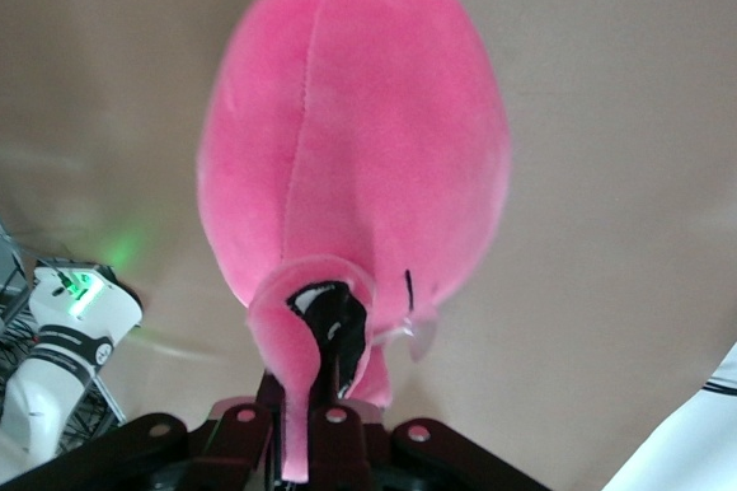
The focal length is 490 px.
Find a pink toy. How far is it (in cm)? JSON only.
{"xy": [353, 160], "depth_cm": 16.5}
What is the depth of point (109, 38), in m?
0.568
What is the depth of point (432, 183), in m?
0.181
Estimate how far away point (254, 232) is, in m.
0.171
